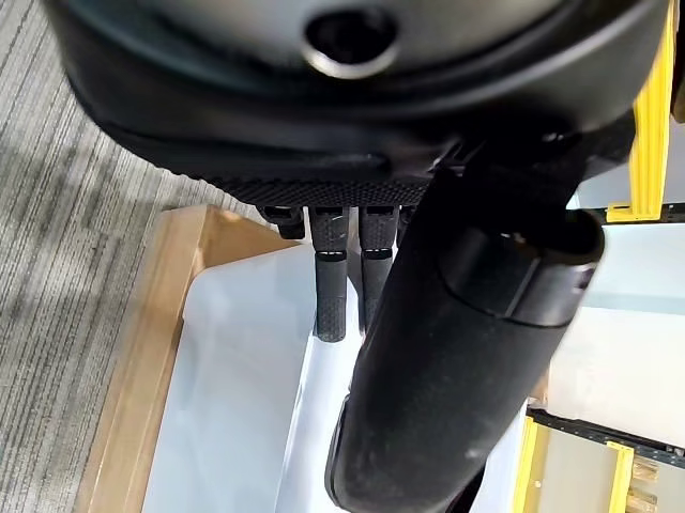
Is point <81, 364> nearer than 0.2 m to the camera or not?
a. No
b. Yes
a
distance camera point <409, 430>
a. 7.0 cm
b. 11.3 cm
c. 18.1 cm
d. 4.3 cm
a
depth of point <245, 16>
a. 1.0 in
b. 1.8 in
b
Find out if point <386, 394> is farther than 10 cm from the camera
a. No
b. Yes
a
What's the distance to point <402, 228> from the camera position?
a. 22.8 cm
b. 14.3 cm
b
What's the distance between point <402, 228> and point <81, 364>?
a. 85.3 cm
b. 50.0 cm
b
